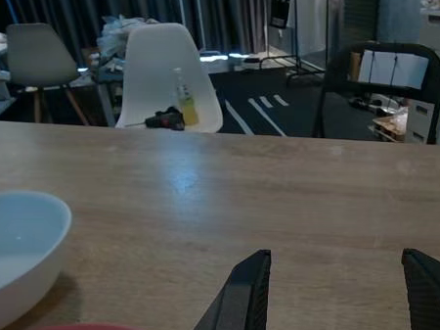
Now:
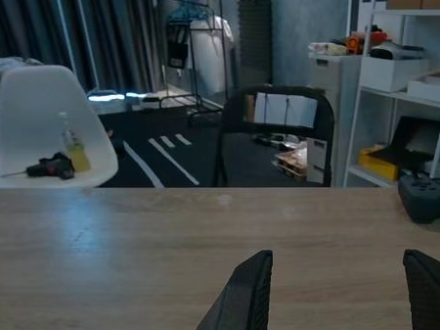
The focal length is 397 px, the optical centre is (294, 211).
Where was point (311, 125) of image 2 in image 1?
[419, 86]
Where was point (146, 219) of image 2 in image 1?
[261, 164]
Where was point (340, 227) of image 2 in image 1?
out of view
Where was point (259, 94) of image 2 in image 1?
[366, 52]
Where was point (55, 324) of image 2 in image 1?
[187, 247]
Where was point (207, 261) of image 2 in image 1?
[322, 206]
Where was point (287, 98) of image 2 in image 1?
[396, 56]
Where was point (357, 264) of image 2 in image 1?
out of view
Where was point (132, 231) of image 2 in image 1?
[249, 173]
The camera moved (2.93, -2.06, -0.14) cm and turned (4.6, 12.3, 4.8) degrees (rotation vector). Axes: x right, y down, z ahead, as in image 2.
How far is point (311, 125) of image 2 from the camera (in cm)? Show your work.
Same point in image 1: (419, 86)
Lens distortion: small
Without the rotation = (419, 86) rotated by (-4.6, -12.3, -4.8) degrees = (320, 119)
Shift in x = 320 - 311 = 9 px, too small to triangulate
Depth ≈ 126.8 cm
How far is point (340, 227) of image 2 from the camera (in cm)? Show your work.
Same point in image 1: out of view, so can't triangulate
Depth ≈ 45.0 cm
